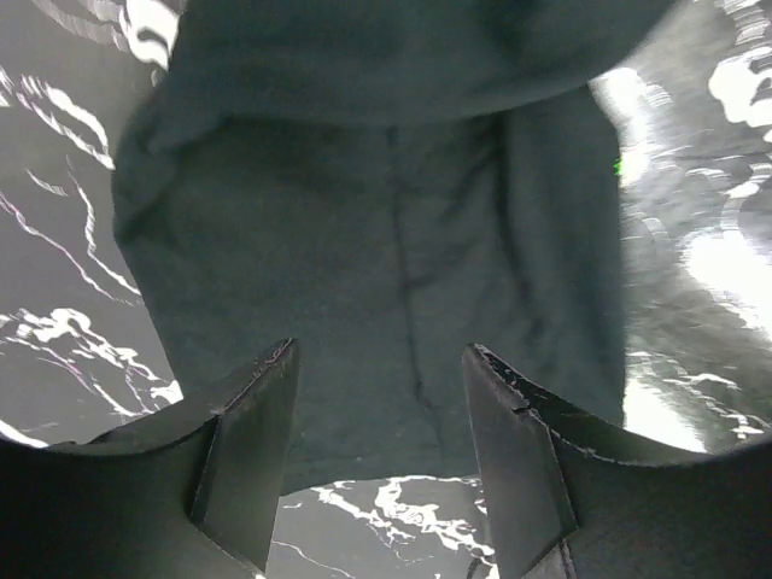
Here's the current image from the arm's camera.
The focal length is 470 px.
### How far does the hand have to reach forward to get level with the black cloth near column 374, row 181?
Roughly 95 millimetres.

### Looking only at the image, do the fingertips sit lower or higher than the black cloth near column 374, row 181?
Lower.

